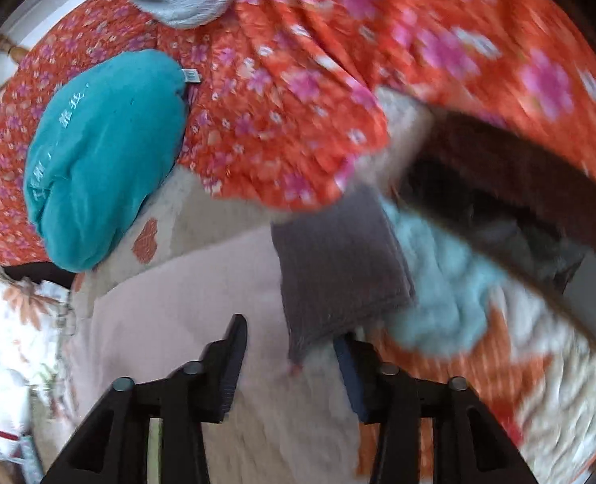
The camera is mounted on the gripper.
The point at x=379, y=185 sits 14 cm from the camera.
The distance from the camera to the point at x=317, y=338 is 12 cm.
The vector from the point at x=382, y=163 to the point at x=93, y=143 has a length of 29 cm.
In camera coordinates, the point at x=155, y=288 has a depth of 22 cm.
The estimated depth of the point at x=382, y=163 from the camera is 14 cm.
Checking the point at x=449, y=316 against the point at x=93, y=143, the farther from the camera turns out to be the point at x=93, y=143.
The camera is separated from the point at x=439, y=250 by 11 cm.
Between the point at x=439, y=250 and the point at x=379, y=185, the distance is 5 cm.
